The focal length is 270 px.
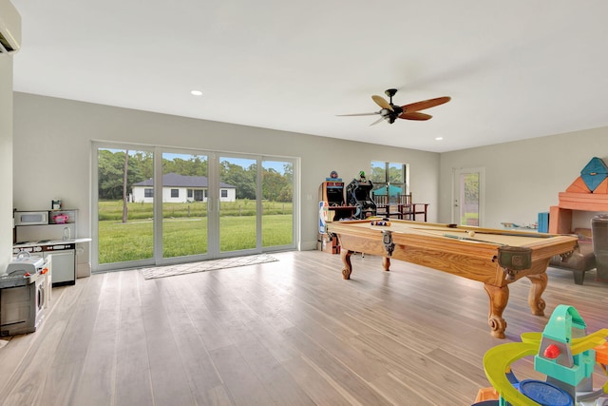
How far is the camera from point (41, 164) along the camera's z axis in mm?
3938

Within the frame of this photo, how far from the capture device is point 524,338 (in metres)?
1.03

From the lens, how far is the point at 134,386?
1.78 meters

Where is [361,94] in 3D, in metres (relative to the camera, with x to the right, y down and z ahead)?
(0.81, -1.53, 3.85)

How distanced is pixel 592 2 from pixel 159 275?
18.3ft

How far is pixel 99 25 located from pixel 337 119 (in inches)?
143

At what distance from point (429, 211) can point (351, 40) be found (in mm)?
7191

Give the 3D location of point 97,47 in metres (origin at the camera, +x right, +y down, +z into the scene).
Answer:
(-2.03, -1.53, 2.68)

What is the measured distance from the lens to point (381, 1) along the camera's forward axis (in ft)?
6.68

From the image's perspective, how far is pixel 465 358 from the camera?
2061 mm

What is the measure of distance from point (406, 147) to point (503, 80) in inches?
183

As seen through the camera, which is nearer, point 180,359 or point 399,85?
point 180,359

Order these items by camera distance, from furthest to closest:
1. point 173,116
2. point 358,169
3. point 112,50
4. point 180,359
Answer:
1. point 358,169
2. point 173,116
3. point 112,50
4. point 180,359

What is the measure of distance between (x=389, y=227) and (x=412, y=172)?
5159 millimetres

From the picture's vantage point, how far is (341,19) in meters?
2.25

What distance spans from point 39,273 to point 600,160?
910 centimetres

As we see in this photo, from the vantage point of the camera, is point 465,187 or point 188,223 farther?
point 465,187

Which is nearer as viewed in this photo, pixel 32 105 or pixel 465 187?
pixel 32 105

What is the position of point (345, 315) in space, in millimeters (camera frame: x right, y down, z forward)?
(429, 1164, 2832)

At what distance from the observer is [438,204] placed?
8.76 m

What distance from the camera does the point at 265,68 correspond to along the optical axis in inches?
122

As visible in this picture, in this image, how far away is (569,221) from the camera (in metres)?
5.77

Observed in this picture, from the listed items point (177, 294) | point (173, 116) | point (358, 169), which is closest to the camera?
point (177, 294)
